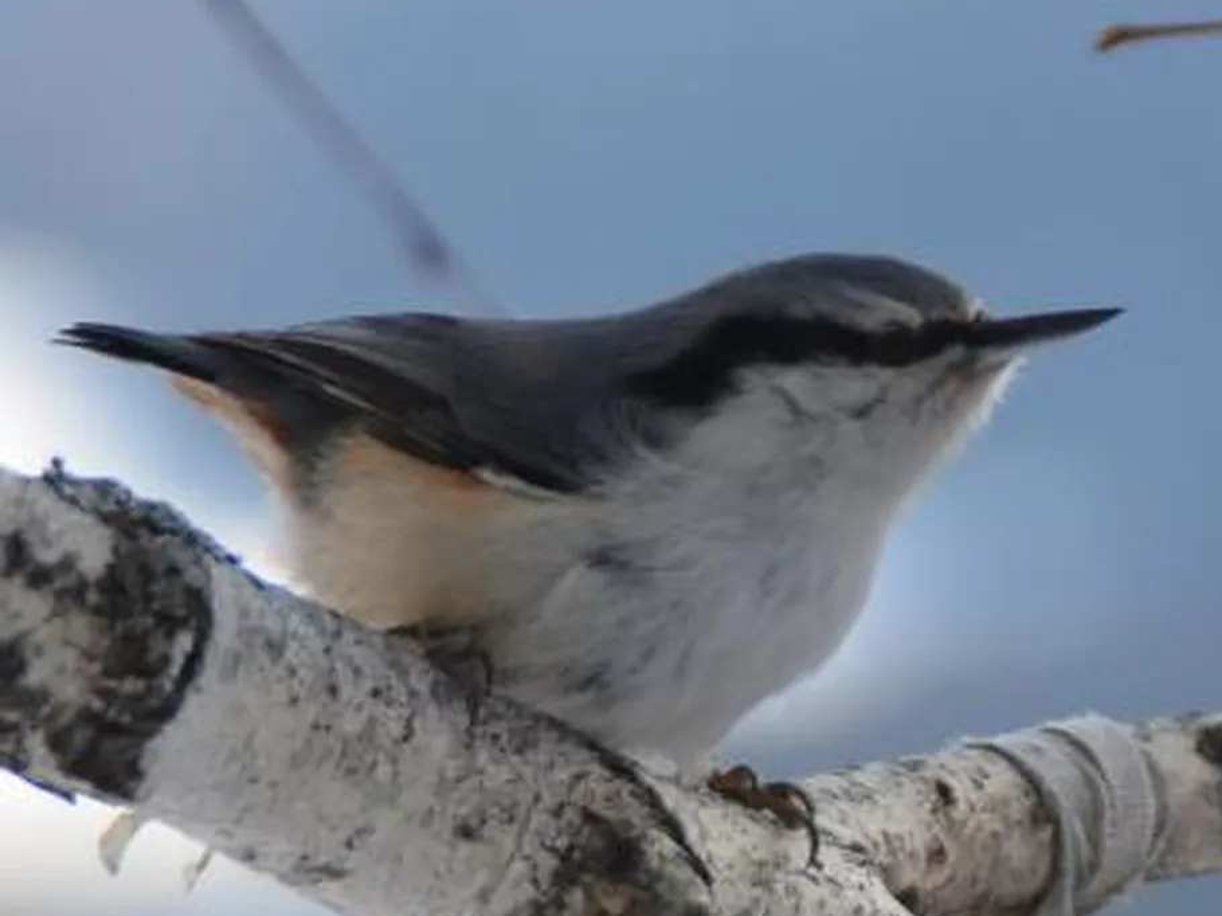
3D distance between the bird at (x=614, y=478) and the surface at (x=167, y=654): 103 millimeters.
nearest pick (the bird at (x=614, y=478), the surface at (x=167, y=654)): The surface at (x=167, y=654).
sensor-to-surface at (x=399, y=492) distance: 521 millimeters.
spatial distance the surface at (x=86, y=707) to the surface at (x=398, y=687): 44 millimeters.
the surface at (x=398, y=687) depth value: 467 millimeters.
